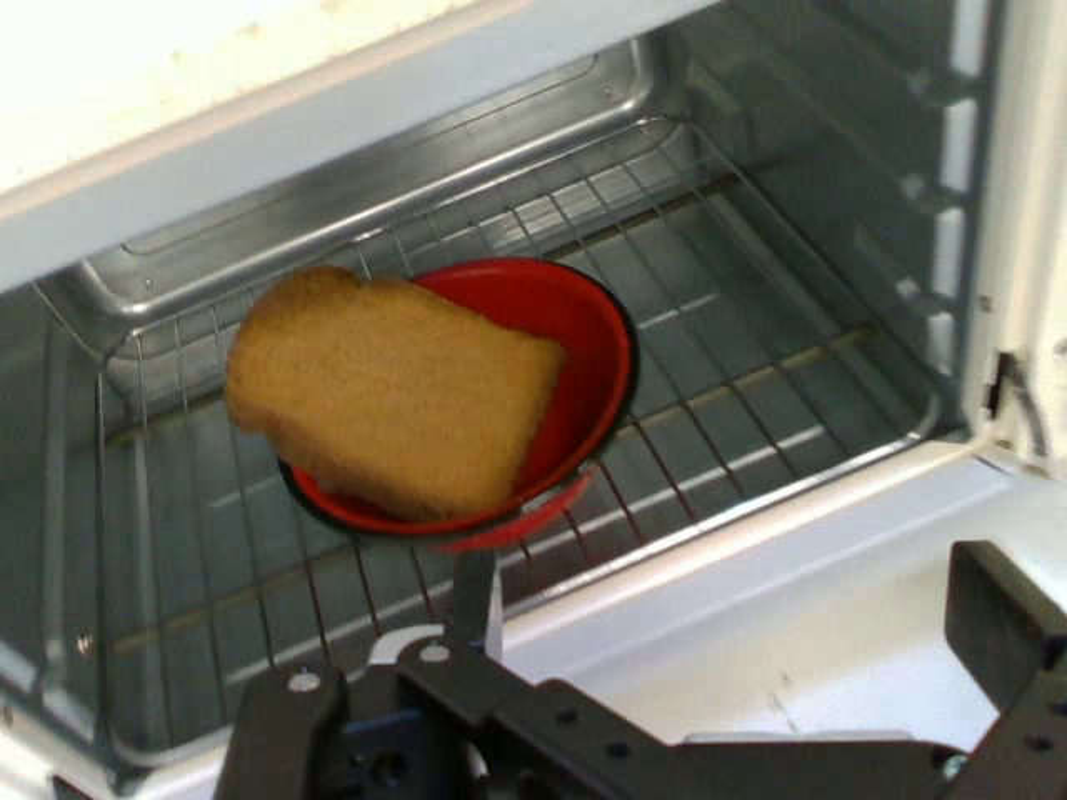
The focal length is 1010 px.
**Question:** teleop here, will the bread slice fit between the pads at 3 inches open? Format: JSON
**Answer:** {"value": false}

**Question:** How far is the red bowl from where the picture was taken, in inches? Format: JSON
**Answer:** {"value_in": 17.7}

